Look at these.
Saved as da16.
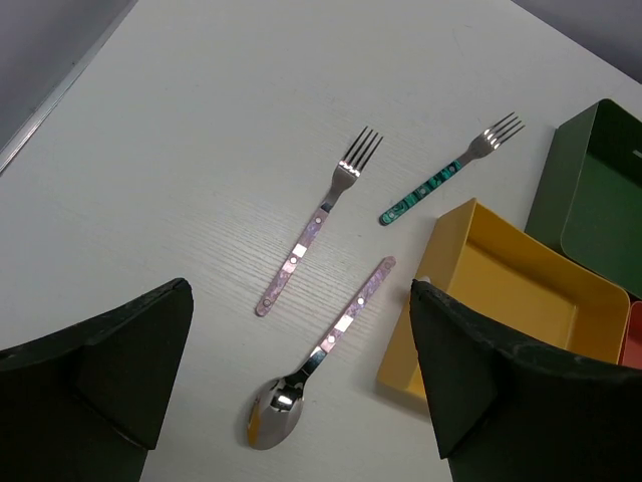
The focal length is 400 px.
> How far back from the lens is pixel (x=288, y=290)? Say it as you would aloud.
thirty-seven centimetres
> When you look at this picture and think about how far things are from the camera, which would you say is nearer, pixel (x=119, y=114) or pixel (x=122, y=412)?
pixel (x=122, y=412)
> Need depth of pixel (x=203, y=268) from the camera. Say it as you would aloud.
thirty-five centimetres
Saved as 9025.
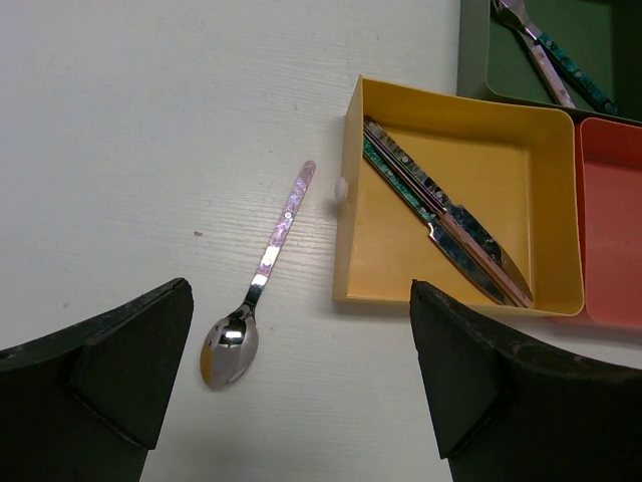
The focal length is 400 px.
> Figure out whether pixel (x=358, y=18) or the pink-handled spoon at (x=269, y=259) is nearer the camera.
the pink-handled spoon at (x=269, y=259)
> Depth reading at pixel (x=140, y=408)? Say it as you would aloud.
eleven centimetres
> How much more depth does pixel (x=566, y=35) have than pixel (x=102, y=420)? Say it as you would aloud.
thirty-five centimetres
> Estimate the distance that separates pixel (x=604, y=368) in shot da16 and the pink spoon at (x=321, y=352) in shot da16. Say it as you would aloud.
thirty centimetres
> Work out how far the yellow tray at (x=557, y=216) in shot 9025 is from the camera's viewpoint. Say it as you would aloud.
thirty-five centimetres
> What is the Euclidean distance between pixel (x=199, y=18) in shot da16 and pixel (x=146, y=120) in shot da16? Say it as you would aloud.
thirteen centimetres
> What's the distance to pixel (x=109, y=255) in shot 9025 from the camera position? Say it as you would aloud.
thirty-three centimetres
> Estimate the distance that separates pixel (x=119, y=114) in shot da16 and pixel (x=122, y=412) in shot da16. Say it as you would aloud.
thirty-four centimetres
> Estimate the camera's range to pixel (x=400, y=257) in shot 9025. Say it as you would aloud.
thirty-six centimetres
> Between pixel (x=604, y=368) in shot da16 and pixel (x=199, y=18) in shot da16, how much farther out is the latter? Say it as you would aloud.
thirty-four centimetres
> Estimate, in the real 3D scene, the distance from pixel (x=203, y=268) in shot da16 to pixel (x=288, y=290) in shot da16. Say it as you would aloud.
eight centimetres
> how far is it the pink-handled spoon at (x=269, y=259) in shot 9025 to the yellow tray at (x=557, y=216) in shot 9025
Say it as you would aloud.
twenty-six centimetres
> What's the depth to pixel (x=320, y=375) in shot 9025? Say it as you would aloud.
thirty-three centimetres
